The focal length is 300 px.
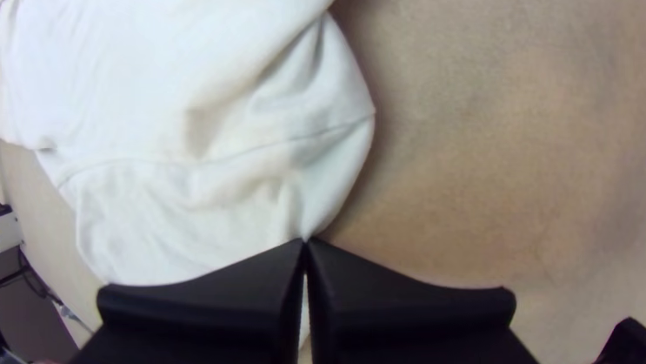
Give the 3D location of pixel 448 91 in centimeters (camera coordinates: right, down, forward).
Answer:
(4.0, -2.8, 8.6)

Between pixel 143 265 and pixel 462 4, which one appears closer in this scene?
pixel 462 4

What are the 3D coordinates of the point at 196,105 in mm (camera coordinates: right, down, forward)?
(-49, -29, 106)

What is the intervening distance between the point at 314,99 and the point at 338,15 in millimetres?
30

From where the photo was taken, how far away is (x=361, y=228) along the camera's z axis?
0.354ft

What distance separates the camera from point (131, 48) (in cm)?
11.6

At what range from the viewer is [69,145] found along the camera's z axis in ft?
0.484

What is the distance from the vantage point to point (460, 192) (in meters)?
0.094

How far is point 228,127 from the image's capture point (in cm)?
10.6

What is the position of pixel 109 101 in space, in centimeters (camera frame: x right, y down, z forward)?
(-11.5, -4.2, 12.8)

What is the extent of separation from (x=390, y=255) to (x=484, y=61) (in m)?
0.076

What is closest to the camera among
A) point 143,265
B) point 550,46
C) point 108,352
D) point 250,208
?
point 108,352

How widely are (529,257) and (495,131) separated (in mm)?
51

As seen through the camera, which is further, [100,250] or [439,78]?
[100,250]

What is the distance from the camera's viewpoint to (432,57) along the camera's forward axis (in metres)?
0.084

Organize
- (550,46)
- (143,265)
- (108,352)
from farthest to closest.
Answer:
(143,265) > (550,46) > (108,352)

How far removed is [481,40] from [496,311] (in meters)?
0.079

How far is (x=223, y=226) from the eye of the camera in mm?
120

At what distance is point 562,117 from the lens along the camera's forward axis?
0.075 meters

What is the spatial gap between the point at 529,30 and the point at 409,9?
4.2 cm

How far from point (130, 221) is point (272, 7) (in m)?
0.133

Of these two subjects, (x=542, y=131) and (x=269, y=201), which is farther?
(x=269, y=201)

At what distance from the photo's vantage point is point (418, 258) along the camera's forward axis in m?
0.105
